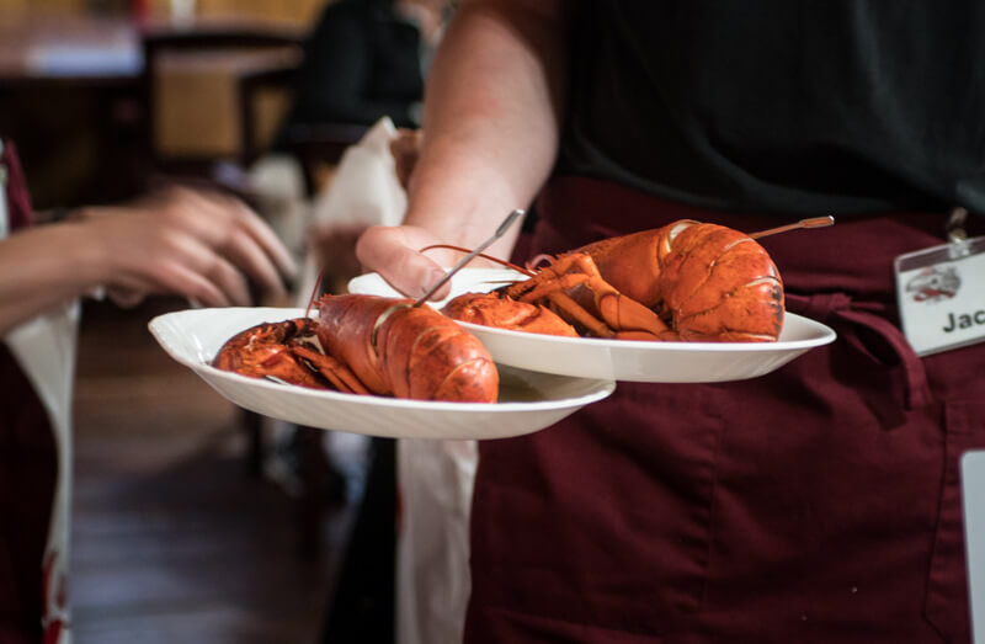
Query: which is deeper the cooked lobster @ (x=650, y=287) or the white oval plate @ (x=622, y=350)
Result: the cooked lobster
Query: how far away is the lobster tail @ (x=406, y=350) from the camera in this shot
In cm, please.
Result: 77.3 centimetres
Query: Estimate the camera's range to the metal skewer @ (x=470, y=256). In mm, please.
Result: 757 millimetres
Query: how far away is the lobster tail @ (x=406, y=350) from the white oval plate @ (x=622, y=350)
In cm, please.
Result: 11.7 centimetres
